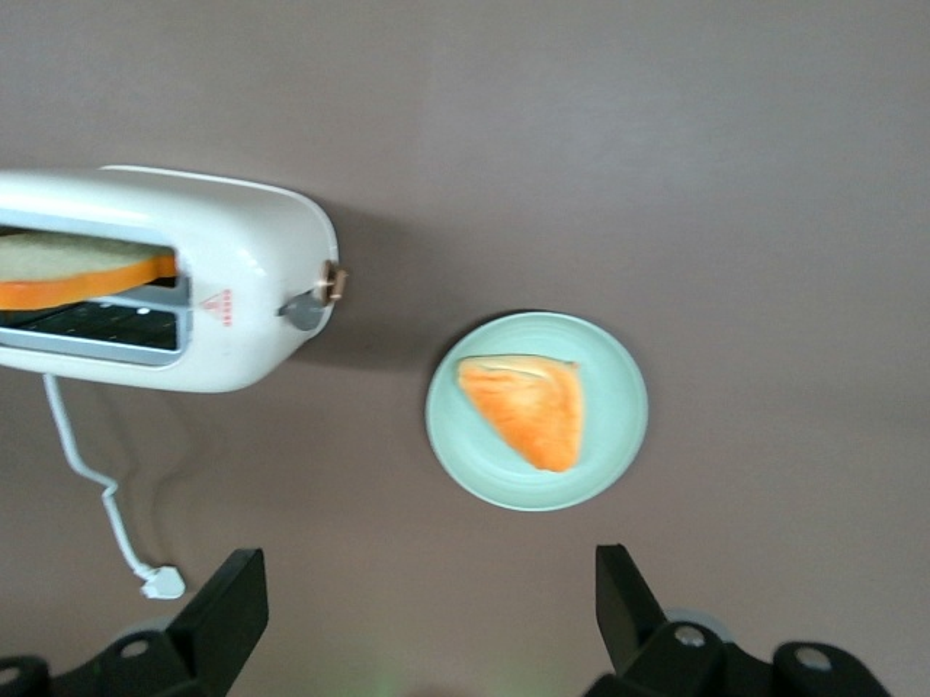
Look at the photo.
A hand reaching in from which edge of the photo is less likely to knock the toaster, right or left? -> Right.
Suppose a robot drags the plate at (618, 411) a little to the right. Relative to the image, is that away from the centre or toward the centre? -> Away from the centre.
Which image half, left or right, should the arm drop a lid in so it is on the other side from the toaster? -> Right.
